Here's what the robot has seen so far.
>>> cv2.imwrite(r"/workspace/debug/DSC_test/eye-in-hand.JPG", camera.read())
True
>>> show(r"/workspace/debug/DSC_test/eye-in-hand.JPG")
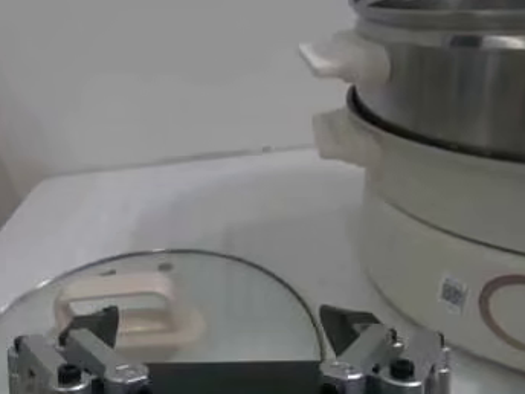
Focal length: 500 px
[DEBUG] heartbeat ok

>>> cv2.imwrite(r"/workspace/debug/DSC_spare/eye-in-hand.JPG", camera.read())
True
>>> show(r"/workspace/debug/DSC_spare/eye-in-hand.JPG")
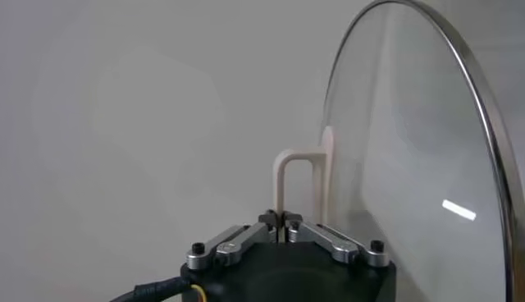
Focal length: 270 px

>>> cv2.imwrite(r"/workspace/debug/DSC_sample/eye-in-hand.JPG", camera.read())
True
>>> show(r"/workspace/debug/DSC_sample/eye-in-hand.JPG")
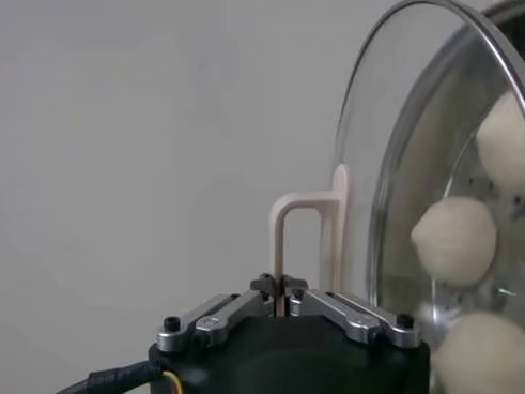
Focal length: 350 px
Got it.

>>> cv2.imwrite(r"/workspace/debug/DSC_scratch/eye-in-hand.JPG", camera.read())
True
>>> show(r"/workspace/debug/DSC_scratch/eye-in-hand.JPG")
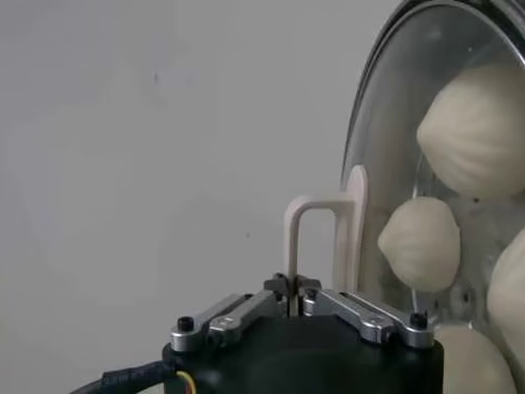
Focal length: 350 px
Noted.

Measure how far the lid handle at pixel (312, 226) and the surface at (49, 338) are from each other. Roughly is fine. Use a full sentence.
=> The real-world distance between the lid handle at pixel (312, 226) and the surface at (49, 338) is approximately 44 cm.
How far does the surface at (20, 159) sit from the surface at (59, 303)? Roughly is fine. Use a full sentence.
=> The straight-line distance between the surface at (59, 303) and the surface at (20, 159) is 22 cm.
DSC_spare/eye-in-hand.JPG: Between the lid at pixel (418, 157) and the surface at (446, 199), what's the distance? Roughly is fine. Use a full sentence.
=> The distance from the lid at pixel (418, 157) to the surface at (446, 199) is 8 cm.
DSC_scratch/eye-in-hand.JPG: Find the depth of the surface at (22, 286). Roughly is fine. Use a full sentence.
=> The photo places the surface at (22, 286) at a depth of 54 cm.
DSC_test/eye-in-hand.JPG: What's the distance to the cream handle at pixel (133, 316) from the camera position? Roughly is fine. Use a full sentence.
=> The estimated depth of the cream handle at pixel (133, 316) from the camera is 34 cm.
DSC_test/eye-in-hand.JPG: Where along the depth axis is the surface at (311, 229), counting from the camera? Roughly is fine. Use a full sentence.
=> The surface at (311, 229) has a depth from the camera of 51 cm.
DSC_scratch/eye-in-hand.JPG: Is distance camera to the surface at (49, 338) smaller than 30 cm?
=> No
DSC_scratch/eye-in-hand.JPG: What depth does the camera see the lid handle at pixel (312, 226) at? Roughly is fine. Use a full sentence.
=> Looking through the camera, the lid handle at pixel (312, 226) is about 52 cm away.
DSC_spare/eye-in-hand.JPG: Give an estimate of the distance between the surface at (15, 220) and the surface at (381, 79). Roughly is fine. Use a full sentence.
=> The surface at (15, 220) and the surface at (381, 79) are 87 cm apart.
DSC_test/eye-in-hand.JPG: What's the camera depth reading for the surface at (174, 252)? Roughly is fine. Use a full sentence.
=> From the lens, the surface at (174, 252) is about 48 cm away.
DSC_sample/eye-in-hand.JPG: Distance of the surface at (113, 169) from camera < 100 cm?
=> Yes
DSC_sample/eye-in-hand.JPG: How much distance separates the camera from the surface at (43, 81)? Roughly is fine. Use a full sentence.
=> The z-distance from the camera to the surface at (43, 81) is 53 cm.
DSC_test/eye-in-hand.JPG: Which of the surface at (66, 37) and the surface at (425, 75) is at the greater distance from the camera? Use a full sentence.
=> Between the surface at (425, 75) and the surface at (66, 37), the one that lies farther from the camera is the surface at (66, 37).
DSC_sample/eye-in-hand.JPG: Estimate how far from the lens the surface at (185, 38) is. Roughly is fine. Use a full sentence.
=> The depth of the surface at (185, 38) is 52 cm.
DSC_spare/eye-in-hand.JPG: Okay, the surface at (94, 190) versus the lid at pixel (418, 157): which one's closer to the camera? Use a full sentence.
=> Between the surface at (94, 190) and the lid at pixel (418, 157), the lens is nearest to the lid at pixel (418, 157).
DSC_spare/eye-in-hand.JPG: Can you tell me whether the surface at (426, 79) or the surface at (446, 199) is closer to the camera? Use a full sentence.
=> Comparing the surface at (426, 79) with the surface at (446, 199), the nearer to the camera is the surface at (446, 199).
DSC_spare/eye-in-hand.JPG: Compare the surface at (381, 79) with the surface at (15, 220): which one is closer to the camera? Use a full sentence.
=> Of the surface at (381, 79) and the surface at (15, 220), nearest the camera position is the surface at (381, 79).
